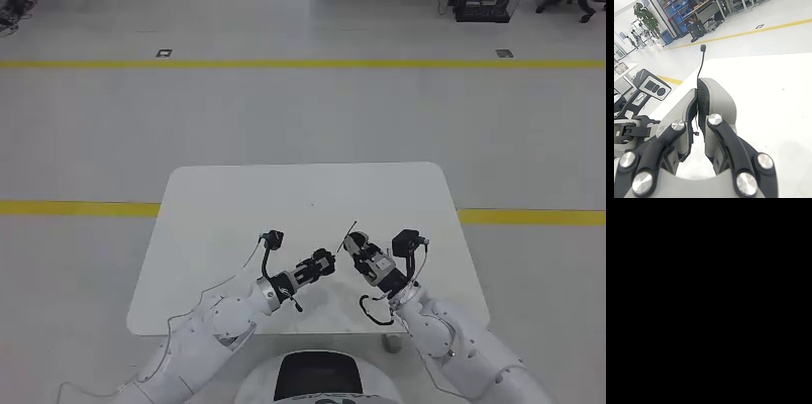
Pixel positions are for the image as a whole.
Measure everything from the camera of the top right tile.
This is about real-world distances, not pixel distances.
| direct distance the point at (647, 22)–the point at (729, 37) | 11.2 feet. |
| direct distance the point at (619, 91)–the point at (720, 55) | 8.2 feet. |
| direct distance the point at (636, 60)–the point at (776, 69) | 17.7 feet. |
